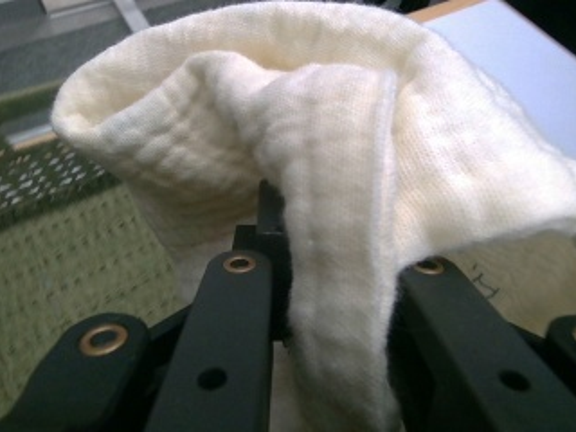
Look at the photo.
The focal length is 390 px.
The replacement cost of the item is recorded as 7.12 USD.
1. what depth is the spot at (179, 108) at
I need it in millimetres.
103mm.
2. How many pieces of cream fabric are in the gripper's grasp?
One
3. Work out which of the spot @ (11, 224) and the cream cloth @ (353, 162) is closer to the camera.
The cream cloth.
4. Please report the distance between the lens and the spot at (81, 224). I need it in millimetres.
332mm.
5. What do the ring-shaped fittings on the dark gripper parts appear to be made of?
Copper-coloured metal
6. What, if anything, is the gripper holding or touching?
The gripper is holding a folded, cream-coloured cloth.
7. How far from the camera would you say the spot at (359, 310) is in millimetres?
72mm.
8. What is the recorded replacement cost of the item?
7.12 USD
